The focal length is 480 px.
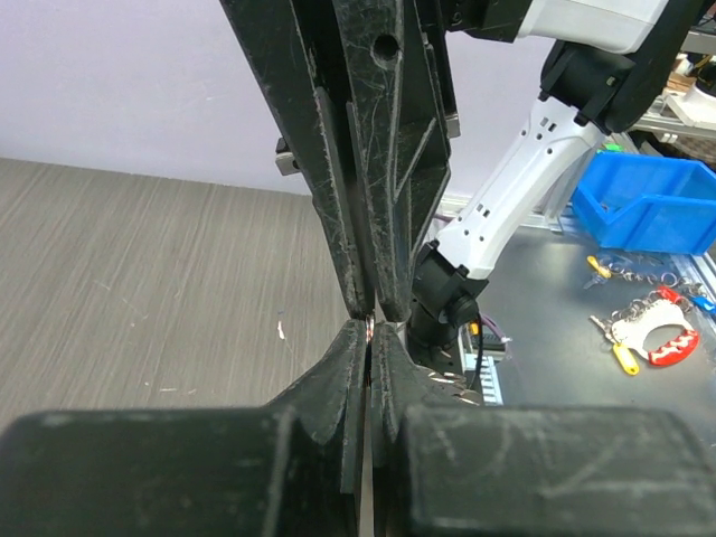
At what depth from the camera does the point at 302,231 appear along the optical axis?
2.495 ft

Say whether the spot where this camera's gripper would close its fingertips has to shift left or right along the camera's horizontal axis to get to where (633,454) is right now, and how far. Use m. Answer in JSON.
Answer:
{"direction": "right", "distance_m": 0.016}

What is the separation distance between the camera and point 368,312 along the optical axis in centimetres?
14.8

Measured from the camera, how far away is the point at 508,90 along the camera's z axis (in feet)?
2.344

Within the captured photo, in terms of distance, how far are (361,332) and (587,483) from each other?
0.329 ft

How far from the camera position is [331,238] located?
0.484ft

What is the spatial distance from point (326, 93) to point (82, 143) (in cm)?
79.1

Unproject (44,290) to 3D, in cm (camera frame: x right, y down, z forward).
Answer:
(-39.5, 2.8, 61.6)

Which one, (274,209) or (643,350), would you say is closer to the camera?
(643,350)

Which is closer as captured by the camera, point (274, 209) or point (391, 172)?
point (391, 172)

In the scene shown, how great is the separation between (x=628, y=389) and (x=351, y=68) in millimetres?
646

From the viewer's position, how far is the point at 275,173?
0.823 meters

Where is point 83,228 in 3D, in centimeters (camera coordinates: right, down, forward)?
(-39.3, -5.7, 70.1)

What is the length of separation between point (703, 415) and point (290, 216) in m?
0.650

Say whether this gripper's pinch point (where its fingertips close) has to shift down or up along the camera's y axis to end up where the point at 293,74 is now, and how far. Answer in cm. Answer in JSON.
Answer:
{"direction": "up", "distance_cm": 7.7}

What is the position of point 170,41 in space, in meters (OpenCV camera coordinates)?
(-0.260, -0.314, 0.677)

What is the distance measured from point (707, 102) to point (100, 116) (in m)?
1.351

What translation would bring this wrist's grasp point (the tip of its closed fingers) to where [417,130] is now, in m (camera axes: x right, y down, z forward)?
(0.019, -0.068, 0.023)

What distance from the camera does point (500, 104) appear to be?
28.82 inches

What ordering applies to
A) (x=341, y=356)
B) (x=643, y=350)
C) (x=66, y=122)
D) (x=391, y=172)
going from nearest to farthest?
(x=341, y=356)
(x=391, y=172)
(x=643, y=350)
(x=66, y=122)

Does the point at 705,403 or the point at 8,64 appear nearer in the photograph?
the point at 705,403

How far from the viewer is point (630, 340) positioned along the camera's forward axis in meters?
0.684

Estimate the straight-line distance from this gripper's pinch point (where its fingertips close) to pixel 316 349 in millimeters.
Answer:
473

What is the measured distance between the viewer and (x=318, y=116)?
0.146 metres

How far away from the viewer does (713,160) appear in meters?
1.450

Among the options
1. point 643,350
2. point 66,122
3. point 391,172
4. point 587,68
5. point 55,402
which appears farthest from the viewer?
point 66,122

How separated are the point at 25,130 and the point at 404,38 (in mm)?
840
